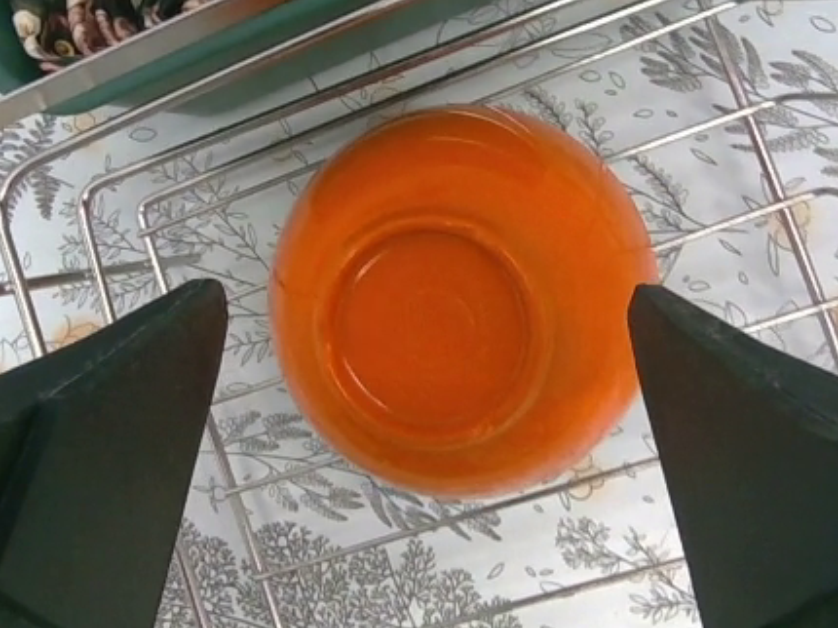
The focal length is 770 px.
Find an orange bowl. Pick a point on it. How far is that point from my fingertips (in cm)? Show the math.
Where the fingertips would meet: pixel (425, 302), depth ≈ 14.9 cm
Orange bowl: pixel (458, 320), depth ≈ 17.5 cm
Forward = object depth − fingertip depth = 17.5 − 14.9 = 2.6 cm
Right of the fingertips ≈ 0.7 cm
Down from the fingertips ≈ 0.7 cm
Total distance = √(forward² + right² + down²) = √(2.6² + 0.7² + 0.7²) = 2.8 cm
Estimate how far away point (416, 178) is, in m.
0.181
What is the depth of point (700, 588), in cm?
11.4
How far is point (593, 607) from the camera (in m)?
0.254
